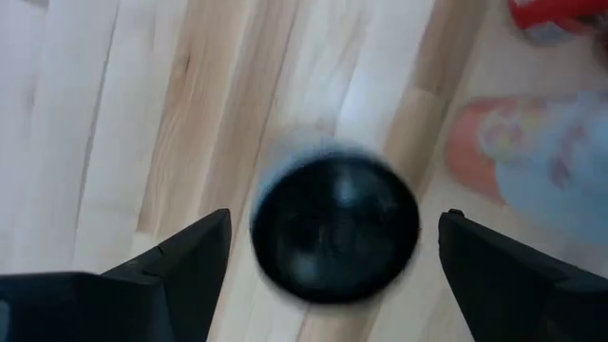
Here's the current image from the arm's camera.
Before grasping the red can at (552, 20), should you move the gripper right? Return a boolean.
true

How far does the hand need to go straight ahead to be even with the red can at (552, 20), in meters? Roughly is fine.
about 0.09 m

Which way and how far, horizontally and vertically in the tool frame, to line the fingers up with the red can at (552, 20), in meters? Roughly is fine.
right 0.13 m, then up 0.08 m

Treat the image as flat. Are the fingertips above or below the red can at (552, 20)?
below

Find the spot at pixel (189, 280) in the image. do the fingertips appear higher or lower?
higher

